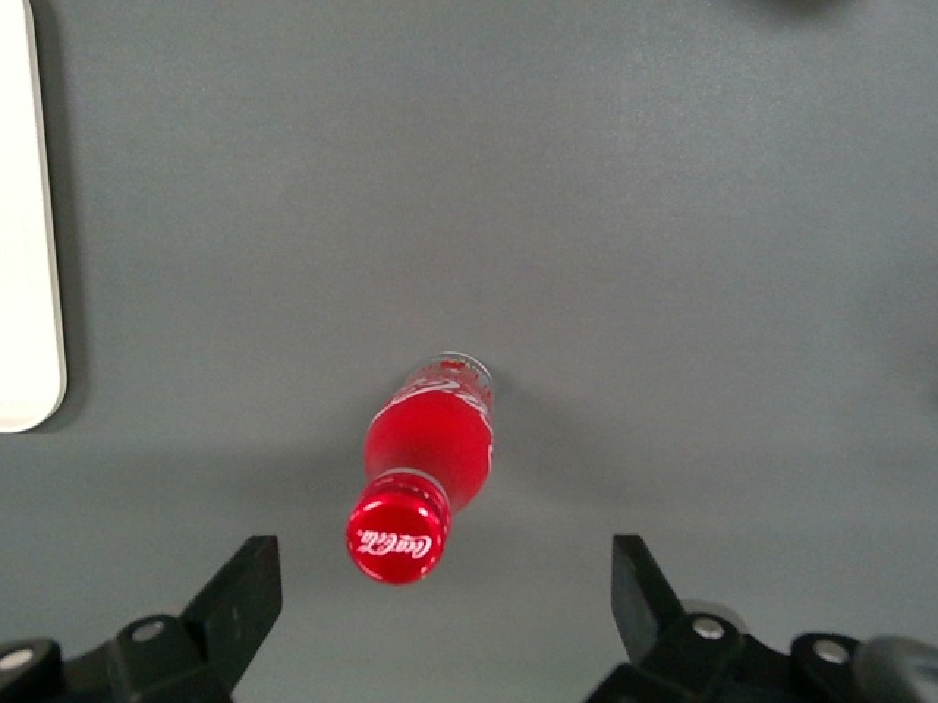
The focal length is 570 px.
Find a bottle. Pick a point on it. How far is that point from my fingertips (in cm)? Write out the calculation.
Where the fingertips would meet: at (440, 546), depth ~ 15.5 cm
Bottle: at (428, 443), depth ~ 19.7 cm
Ahead = object depth - fingertip depth = 19.7 - 15.5 = 4.2 cm
Right of the fingertips ~ -0.7 cm
Down from the fingertips ~ -2.2 cm
Distance = sqrt(ahead**2 + right**2 + down**2) = sqrt(4.2**2 + (-0.7)**2 + (-2.2)**2) = 4.8 cm
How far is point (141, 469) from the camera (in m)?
0.344
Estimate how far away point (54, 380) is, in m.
0.332
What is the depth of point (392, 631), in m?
0.357
